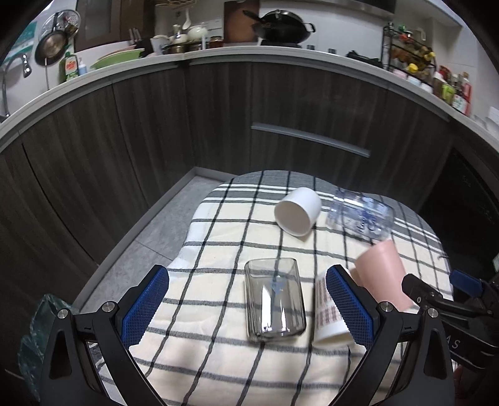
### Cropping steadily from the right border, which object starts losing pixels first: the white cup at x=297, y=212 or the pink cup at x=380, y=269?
the pink cup

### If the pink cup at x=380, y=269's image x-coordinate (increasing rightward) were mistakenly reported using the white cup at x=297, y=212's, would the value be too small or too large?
too small

